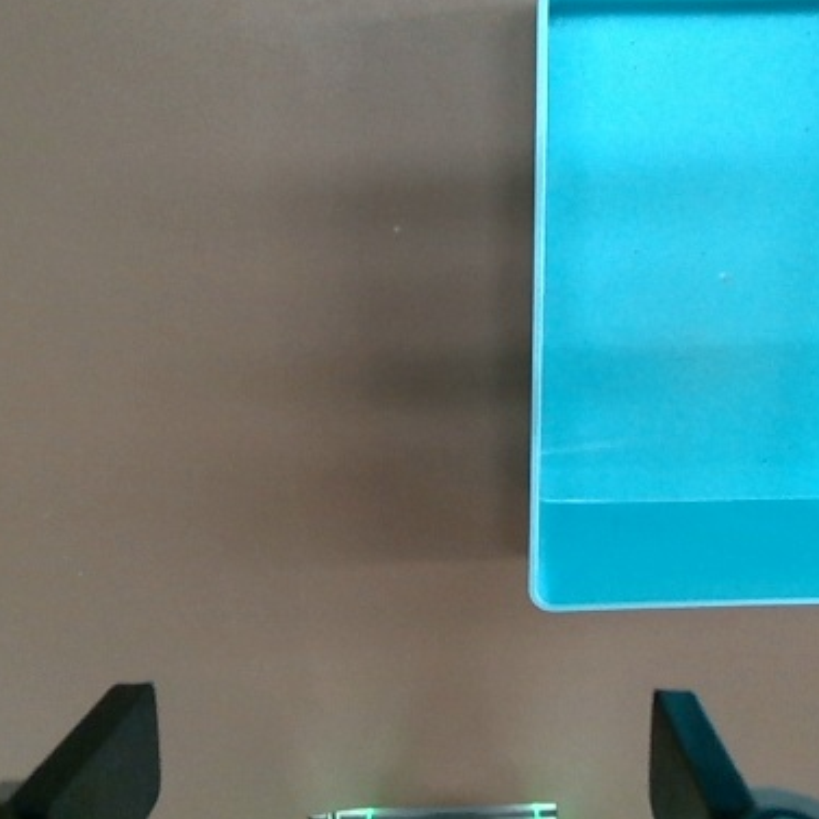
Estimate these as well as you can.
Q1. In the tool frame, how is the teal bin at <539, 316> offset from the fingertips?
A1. right by 0.047 m, up by 0.074 m, forward by 0.245 m

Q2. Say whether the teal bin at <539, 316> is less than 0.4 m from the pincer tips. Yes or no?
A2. yes

